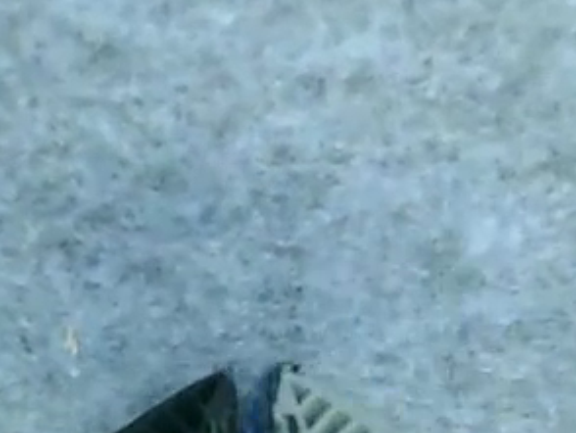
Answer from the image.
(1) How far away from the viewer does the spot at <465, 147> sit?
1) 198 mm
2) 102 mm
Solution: 2
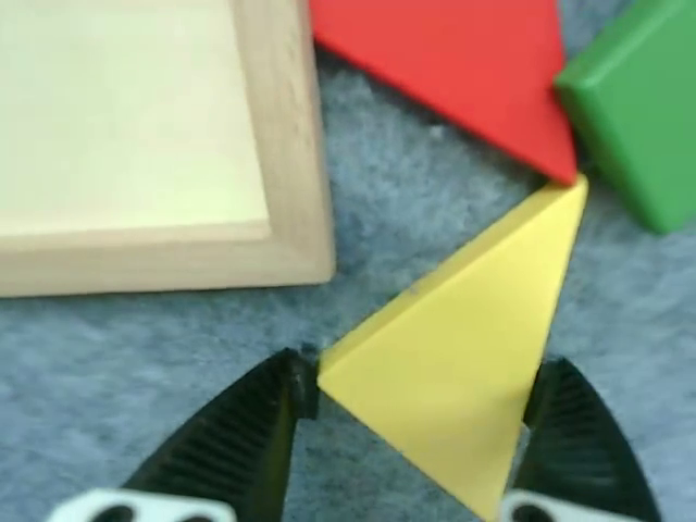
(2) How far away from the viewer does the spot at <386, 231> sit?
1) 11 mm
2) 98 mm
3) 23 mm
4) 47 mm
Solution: 2
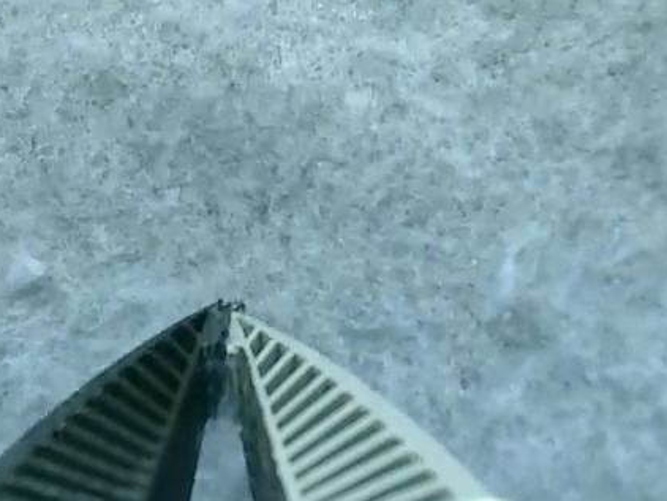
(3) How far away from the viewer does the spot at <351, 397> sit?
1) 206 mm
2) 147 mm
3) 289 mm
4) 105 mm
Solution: 4
